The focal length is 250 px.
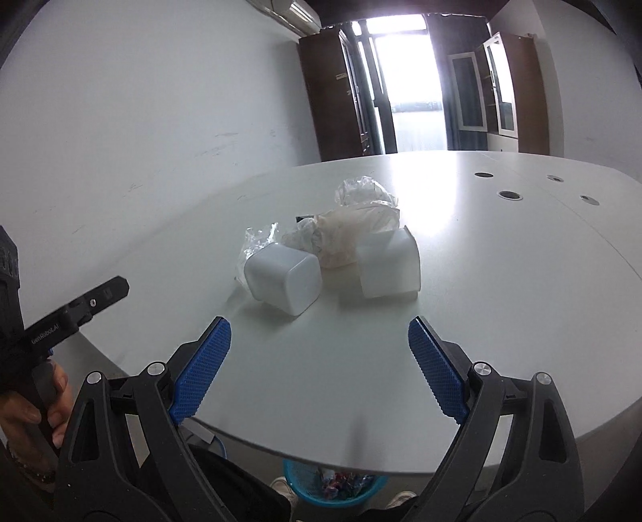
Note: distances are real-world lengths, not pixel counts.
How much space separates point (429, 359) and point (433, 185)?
1.800 ft

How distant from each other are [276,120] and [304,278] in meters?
1.678

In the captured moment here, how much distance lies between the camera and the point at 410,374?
6.35 inches

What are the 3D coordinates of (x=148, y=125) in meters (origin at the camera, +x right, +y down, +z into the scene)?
(-0.639, -0.484, 0.666)

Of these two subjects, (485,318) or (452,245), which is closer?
(485,318)

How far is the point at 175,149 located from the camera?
81.2 cm

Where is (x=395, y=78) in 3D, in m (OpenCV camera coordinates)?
(1.021, -2.349, 2.566)

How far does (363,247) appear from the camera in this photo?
0.225 meters

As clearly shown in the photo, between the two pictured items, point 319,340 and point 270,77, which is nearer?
point 319,340

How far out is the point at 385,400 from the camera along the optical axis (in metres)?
0.147

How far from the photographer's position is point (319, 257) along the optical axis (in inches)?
10.83

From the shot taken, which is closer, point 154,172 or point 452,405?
point 452,405

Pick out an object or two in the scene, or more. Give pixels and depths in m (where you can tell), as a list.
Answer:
- blue trash basket [333,488]
- beige crumpled bag [353,229]: 0.248 m

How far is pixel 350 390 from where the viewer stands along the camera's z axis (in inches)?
6.37

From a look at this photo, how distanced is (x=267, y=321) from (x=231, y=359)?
58mm

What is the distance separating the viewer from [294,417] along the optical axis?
14.8 centimetres

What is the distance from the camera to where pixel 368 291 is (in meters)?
0.235

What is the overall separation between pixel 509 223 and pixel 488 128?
2768mm
